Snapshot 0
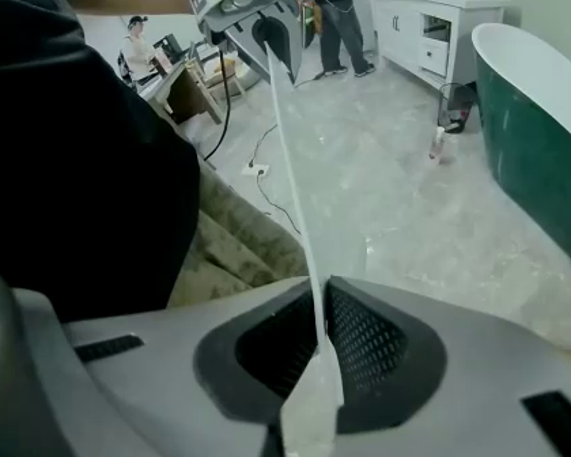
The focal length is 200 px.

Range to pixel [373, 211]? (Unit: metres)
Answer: 1.056m
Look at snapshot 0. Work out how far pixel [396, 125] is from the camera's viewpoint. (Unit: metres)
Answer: 1.205m
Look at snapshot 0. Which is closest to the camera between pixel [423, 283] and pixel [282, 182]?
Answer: pixel [423, 283]
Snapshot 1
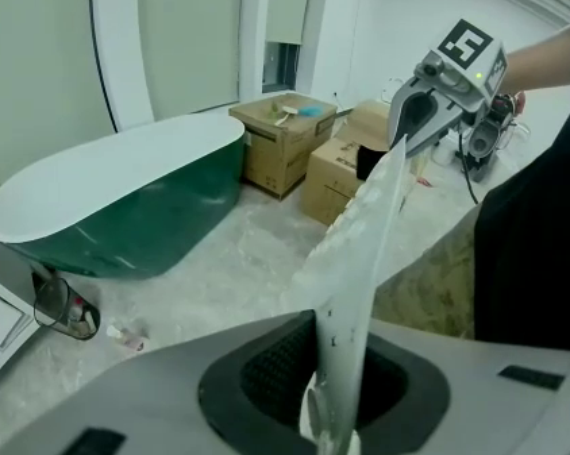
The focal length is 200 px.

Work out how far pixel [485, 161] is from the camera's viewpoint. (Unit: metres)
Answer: 1.955m
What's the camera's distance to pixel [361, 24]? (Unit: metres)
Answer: 1.933m
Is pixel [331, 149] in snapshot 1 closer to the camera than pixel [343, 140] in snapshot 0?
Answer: yes
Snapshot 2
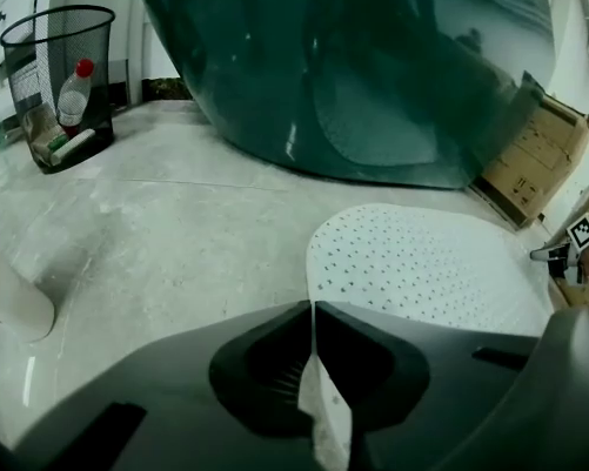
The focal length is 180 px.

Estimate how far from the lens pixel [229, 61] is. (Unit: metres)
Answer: 0.146m
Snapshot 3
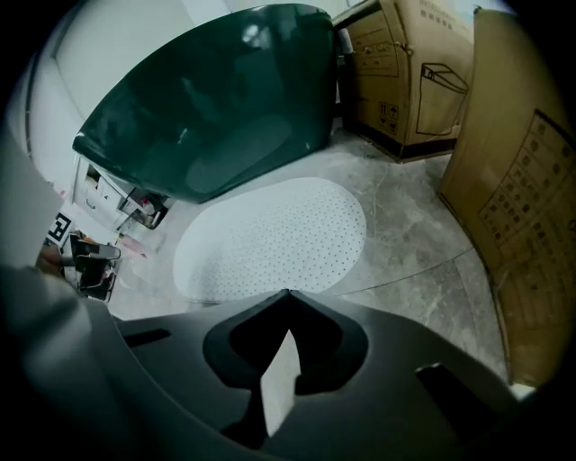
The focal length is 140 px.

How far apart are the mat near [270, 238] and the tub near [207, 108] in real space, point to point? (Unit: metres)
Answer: 0.428m
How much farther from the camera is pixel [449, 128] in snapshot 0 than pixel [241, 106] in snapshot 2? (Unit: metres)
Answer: 0.783m
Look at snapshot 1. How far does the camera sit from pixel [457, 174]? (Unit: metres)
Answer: 2.095m
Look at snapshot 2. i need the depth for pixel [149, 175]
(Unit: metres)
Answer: 0.218m
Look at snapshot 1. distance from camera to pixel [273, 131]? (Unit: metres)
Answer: 1.126m
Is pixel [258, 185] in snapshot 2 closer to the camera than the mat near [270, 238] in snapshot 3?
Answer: yes
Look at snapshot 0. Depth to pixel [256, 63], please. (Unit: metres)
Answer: 0.201m
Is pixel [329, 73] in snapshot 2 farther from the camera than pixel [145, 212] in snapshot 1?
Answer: no
